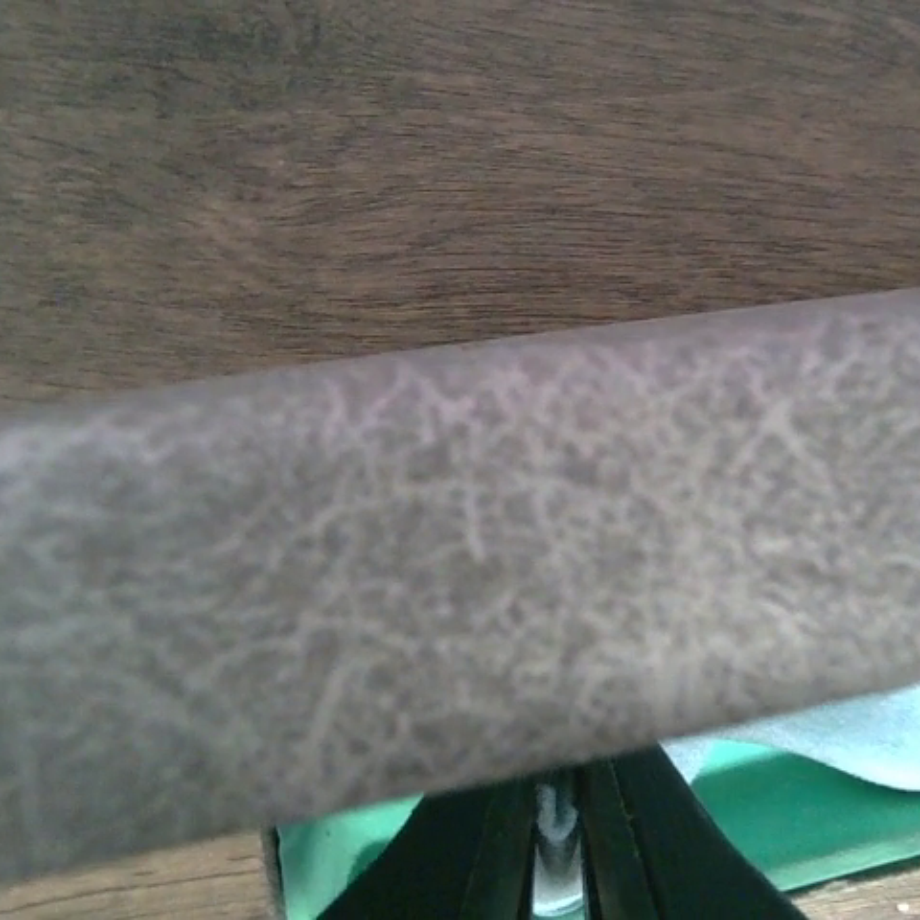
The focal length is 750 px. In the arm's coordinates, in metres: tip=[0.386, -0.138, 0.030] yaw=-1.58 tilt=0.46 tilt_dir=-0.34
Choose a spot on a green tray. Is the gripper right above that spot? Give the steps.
Green tray: pixel (807, 823)
Where the gripper would land: (537, 691)
Offset right in the picture ≈ 0.039 m
Offset up in the picture ≈ -0.020 m
Picture right, in the arm's axes = (cos(yaw), sin(yaw)) = (cos(-1.58), sin(-1.58)) = (-0.009, -1.000)
Picture up, in the arm's axes = (-sin(yaw), cos(yaw)) = (1.000, -0.009)
Move = offset right · picture right + offset up · picture up = 0.039 · (-0.009, -1.000) + (-0.020) · (1.000, -0.009) = (-0.020, -0.039) m
New position = tip + move = (0.386, -0.138) + (-0.020, -0.039) = (0.366, -0.177) m
Distance to move = √((-0.020)² + (-0.039)²) = 0.044 m
Lined up (within 0.02 m)? 0.044 ≥ 0.02, so no
